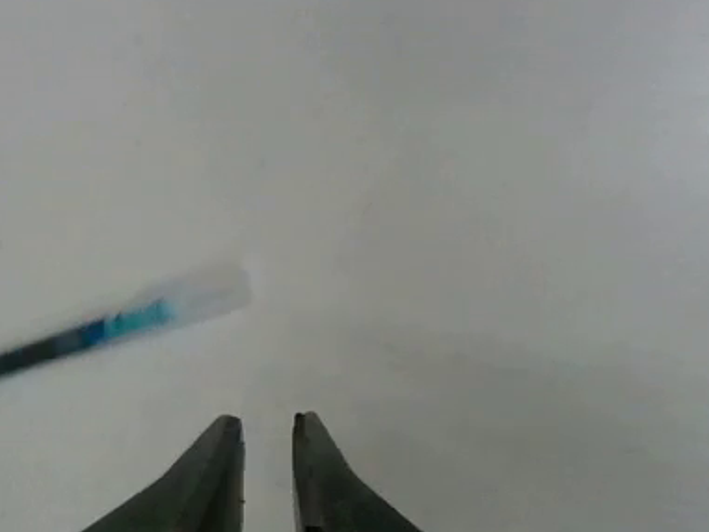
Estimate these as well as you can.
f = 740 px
measured fingertip distance to the blue pen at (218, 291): 0.104 meters
